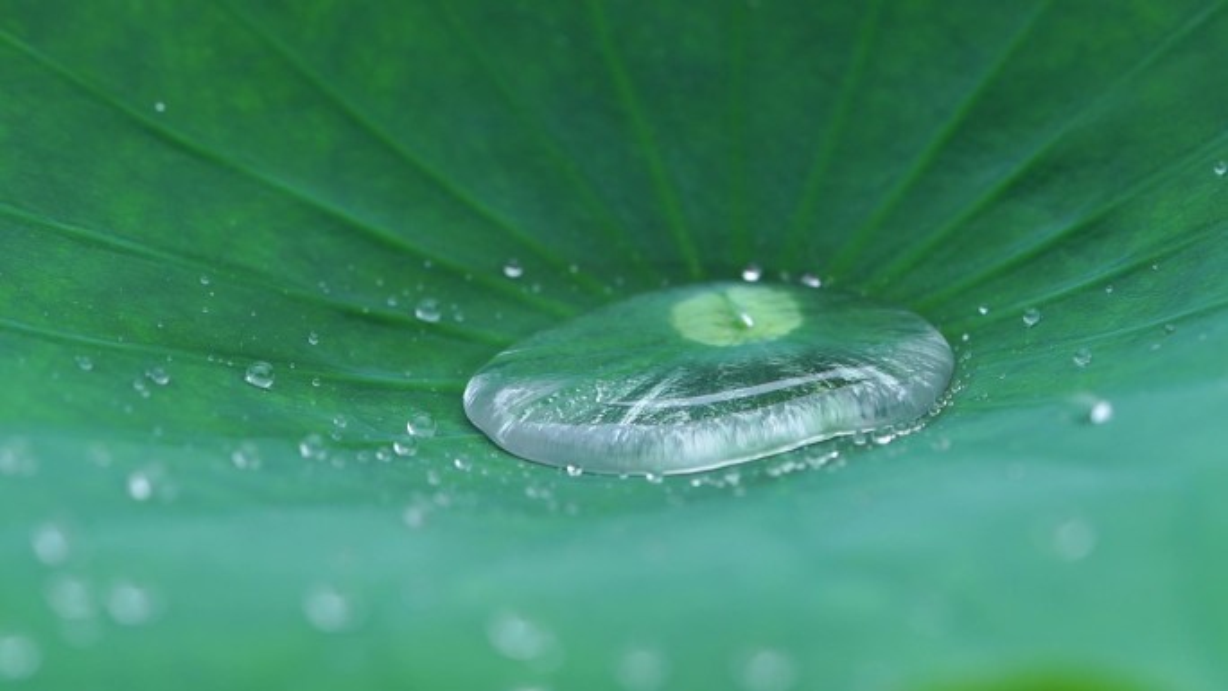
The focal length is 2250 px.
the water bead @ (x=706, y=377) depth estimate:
24.4 cm
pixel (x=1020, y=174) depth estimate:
27.7 cm
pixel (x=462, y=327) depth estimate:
26.8 cm
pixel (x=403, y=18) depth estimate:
29.6 cm
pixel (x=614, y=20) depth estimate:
30.1 cm
